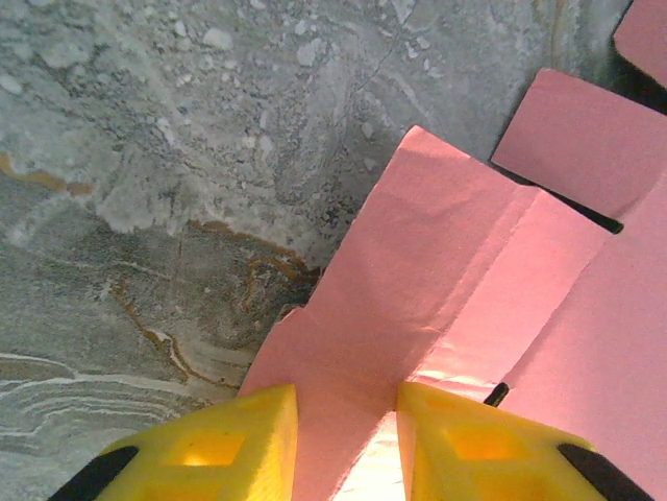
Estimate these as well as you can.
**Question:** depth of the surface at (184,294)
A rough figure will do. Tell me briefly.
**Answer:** Its depth is about 8 centimetres.

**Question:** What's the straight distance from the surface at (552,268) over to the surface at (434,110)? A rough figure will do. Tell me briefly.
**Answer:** My estimate is 4 centimetres.

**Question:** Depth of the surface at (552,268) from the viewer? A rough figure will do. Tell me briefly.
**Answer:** The depth is 9 centimetres.

